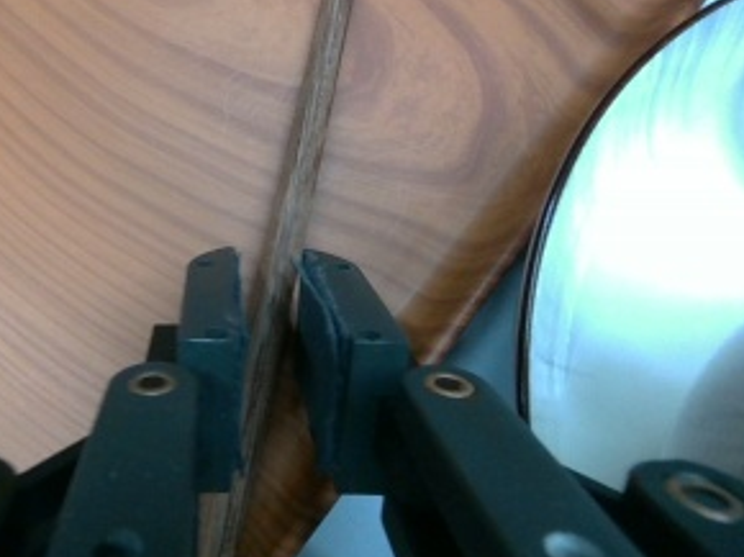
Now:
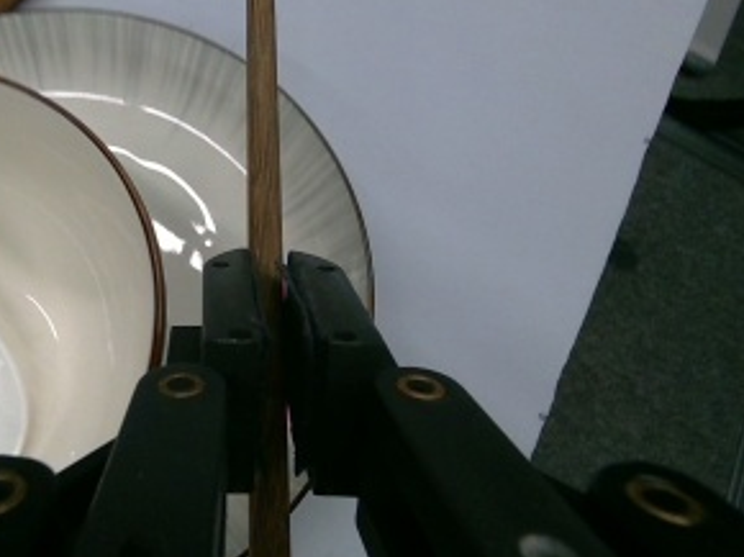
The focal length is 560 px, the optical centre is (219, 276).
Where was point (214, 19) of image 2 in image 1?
out of view
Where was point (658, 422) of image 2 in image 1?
out of view
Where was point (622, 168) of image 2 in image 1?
out of view
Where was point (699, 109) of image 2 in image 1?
out of view
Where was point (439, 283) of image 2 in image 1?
out of view
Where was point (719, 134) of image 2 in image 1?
out of view
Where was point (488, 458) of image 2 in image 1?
on the gripper
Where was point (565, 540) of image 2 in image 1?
on the gripper
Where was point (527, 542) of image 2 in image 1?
on the gripper
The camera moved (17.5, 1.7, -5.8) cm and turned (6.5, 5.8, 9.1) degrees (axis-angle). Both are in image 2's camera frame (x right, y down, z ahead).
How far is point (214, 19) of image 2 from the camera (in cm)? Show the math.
Match in image 1: out of view, so can't triangulate
Depth ≈ 22.1 cm
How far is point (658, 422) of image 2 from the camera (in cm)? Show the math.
Match in image 1: out of view, so can't triangulate
Depth ≈ 78.3 cm
